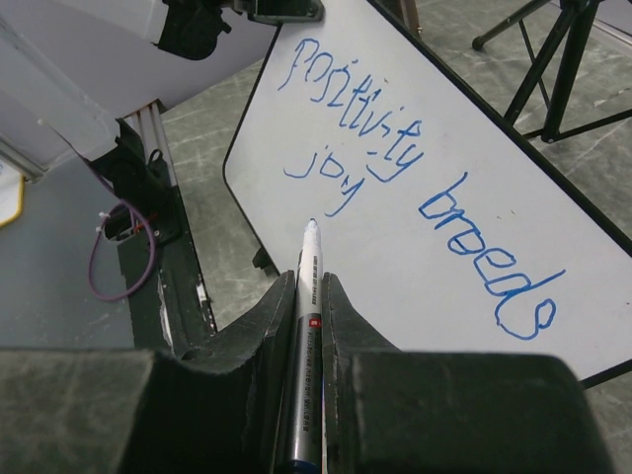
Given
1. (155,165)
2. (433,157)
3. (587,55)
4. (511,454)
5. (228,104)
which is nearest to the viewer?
(511,454)

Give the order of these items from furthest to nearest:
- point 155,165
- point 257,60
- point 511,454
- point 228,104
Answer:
point 257,60, point 228,104, point 155,165, point 511,454

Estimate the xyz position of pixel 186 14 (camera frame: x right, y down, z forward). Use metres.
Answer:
(-0.159, -0.255, 0.443)

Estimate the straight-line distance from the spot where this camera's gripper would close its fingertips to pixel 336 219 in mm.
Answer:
239

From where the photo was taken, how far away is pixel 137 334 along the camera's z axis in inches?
21.55

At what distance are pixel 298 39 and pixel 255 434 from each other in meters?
0.398

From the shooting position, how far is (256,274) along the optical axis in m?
0.548

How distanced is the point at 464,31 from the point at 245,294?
0.596 m

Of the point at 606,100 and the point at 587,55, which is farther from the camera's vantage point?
the point at 587,55

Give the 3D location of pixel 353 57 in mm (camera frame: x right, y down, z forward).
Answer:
(26, -156, 341)

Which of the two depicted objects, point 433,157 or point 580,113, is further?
point 580,113

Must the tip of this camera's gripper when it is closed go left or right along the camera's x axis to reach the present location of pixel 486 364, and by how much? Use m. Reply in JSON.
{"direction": "right", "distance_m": 0.020}

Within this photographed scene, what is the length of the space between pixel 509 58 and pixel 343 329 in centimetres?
68.4

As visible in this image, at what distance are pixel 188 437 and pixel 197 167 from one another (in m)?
0.706

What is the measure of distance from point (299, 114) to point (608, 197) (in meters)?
0.384

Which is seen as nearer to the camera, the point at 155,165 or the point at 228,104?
the point at 155,165

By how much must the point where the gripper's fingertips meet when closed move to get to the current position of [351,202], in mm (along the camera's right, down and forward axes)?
(31, -49, 219)

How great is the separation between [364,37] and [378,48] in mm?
20

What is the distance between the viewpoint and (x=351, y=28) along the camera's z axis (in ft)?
1.110

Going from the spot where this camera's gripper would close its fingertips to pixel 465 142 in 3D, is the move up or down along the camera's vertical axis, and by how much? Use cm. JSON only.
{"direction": "up", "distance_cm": 8.5}

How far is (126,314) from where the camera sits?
0.571 m

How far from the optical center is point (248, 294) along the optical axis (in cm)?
53.5

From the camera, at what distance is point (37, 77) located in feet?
1.483

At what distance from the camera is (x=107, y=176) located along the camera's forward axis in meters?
0.564

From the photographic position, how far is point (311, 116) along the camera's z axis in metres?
0.392

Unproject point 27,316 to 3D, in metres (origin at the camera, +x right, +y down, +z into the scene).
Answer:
(-0.484, 0.133, 0.627)

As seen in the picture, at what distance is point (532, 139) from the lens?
1.761 ft
